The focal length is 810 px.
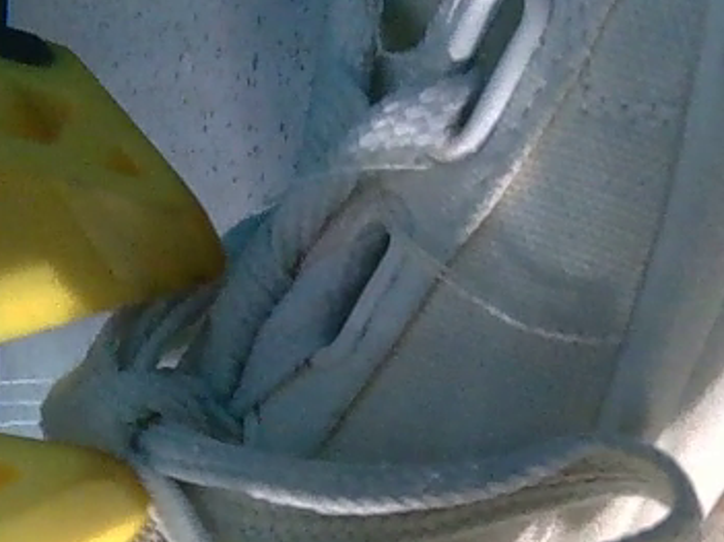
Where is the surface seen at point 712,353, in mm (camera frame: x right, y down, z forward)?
(42, 10, 93)

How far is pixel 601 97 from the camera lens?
8.9cm

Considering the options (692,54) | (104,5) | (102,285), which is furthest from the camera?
(104,5)

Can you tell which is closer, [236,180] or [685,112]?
[685,112]

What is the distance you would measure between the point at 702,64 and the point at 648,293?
0.081ft

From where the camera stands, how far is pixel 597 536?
0.328ft

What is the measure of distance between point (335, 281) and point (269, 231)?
0.048ft

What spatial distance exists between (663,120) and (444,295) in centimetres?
3.1

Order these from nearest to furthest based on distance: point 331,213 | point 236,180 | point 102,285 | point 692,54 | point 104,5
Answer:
point 692,54, point 331,213, point 102,285, point 236,180, point 104,5

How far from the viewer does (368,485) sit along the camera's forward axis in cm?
8.9

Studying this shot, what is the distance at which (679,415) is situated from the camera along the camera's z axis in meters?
0.095

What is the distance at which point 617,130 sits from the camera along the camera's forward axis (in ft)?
0.289

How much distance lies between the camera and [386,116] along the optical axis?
0.332 feet

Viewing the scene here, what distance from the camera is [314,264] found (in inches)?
4.27

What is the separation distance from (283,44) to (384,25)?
138 millimetres

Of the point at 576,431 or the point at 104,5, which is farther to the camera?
the point at 104,5

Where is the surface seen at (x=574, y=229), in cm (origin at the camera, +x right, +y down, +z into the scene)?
(2.4, -0.5, 9.0)

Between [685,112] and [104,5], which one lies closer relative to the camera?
[685,112]

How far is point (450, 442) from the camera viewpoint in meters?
0.097

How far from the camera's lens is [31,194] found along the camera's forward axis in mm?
117

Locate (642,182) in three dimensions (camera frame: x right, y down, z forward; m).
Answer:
(0.030, -0.010, 0.088)

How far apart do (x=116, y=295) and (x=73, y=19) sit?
36.3 centimetres

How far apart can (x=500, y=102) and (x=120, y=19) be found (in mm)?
328
